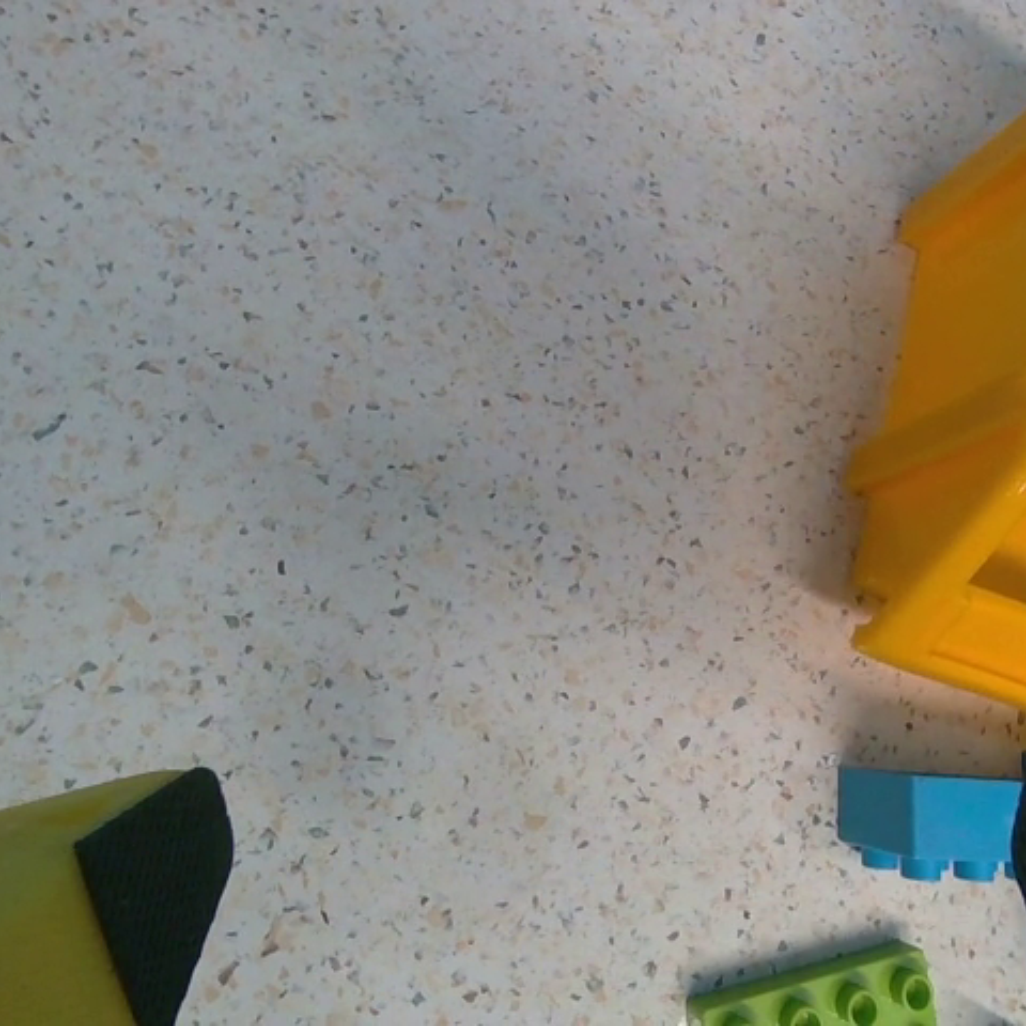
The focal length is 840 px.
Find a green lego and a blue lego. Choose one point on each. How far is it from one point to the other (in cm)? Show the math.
Green lego: pixel (879, 984), depth: about 20.6 cm
Blue lego: pixel (918, 824), depth: about 19.5 cm
Offset in the image plane: about 4.5 cm
Depth offset = 20.6 - 19.5 = 1.1 cm
Total distance = sqrt(offset in the image plane^2 + depth offset^2) = sqrt(4.5^2 + 1.1^2) = 4.6 cm
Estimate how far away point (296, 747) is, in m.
0.184
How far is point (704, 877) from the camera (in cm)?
20.7
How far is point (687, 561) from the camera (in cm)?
22.5
